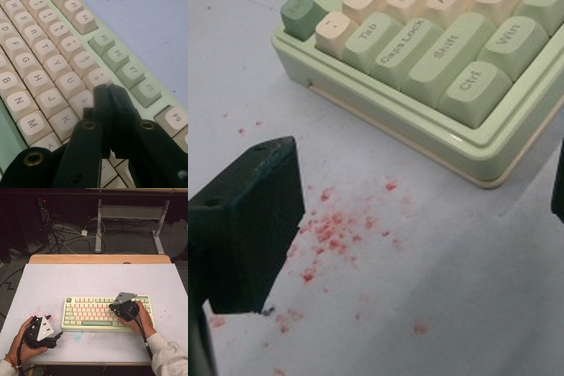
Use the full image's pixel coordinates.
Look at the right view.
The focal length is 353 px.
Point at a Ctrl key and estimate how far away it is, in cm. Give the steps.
Location: (475, 93)
Edges: (455, 117), (495, 66)
Span in pixels = sqrt((495 - 455)^2 + (117 - 66)^2) = 65 px
True span: about 2.2 cm
Distance from the camera = focal length * true span / span in pixels = 353 * 2.2 / 65 = 11.9 cm
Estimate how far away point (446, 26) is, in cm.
14.3
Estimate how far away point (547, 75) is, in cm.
12.3
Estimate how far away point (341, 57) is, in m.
0.158
